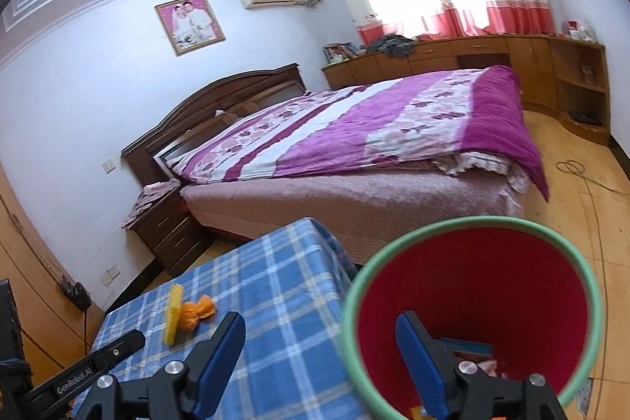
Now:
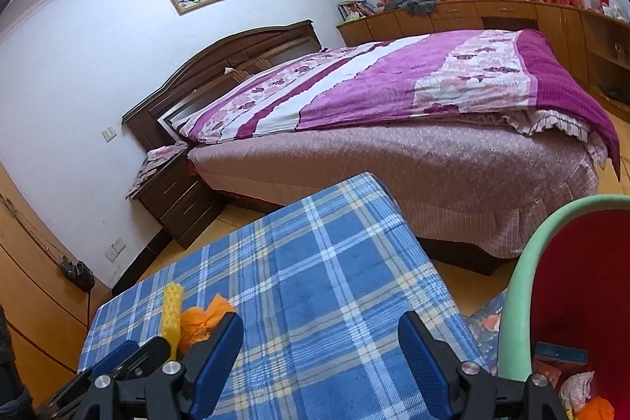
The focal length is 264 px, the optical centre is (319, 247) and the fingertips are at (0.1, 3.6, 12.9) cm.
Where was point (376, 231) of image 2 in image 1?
[301, 256]
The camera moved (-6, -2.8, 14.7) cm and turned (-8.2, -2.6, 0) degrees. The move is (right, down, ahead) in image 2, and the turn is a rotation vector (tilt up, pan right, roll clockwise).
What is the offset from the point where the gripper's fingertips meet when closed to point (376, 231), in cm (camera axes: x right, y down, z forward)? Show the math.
Match in image 1: (301, 256)
Lens distortion: small
Without the rotation = (301, 256) rotated by (8.2, 2.6, 0) degrees = (313, 218)
Disparity in x = 313 - 376 = -63 px
Pixels from centre = 313 - 319 = -6 px
Depth = (focal length * move right - pixels from centre * move ahead) / disparity = (264 * (-6) - (-6) * 14.7) / (-63) = (-1584 - (-88.2)) / (-63) = -1495.8 / (-63) = 23.7 cm
Right of the camera = (x - centre x) * depth / focal length = (376 - 319) * 23.7 / 264 = 5.1 cm
Down from the camera = (y - centre y) * depth / focal length = (231 - 247) * 23.7 / 264 = -1.4 cm
From the fingertips = (right, down, depth) - fingertips = (5.1, -1.4, 23.7) - (0.1, 3.6, 12.9) = (5.0, -5.0, 10.8) cm
Would closing now pinch that exact spot? no
